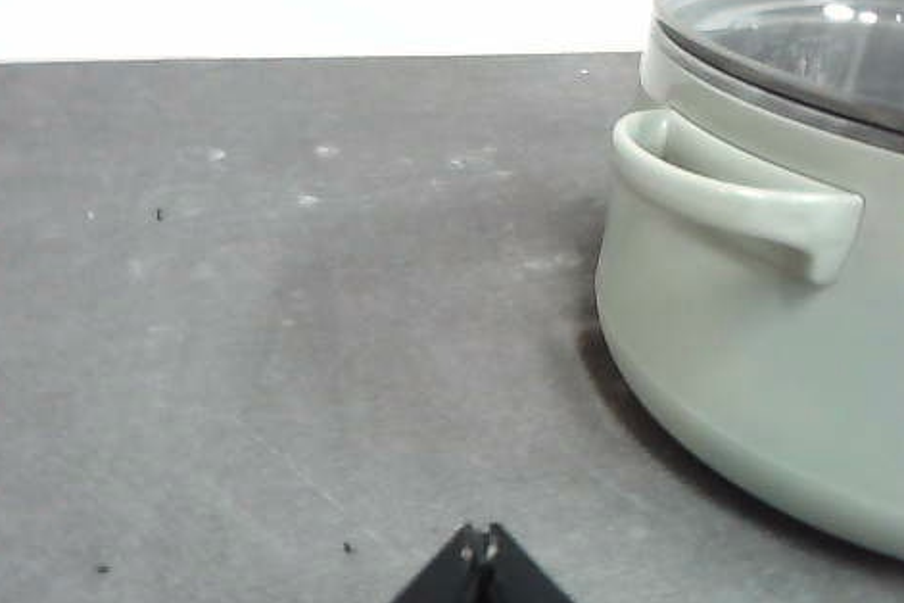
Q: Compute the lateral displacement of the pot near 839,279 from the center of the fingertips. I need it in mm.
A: 93 right
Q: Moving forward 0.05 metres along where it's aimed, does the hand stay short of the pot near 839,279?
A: Yes
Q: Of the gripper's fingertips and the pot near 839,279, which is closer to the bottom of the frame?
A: The gripper's fingertips
